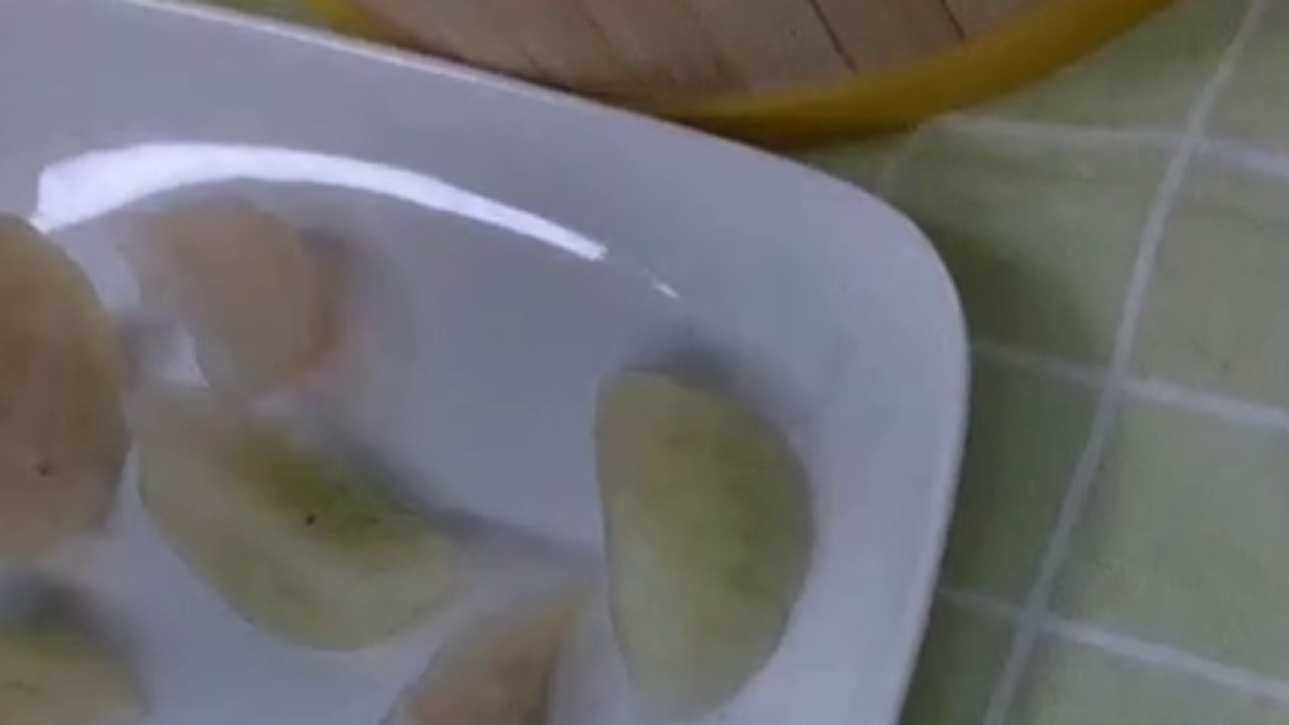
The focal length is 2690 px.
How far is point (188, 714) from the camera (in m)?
0.46
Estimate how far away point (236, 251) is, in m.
0.47
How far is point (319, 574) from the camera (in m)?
0.44
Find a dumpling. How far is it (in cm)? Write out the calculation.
Location: (693, 456)
Opposite edges: (695, 385), (723, 702)
Apparent size = √((723 − 695)² + (702 − 385)²) = 318 px
Real size ≈ 5.1 cm
Depth = focal length × real size ÷ apparent size = 2690 × 5.1 ÷ 318 = 43.1 cm
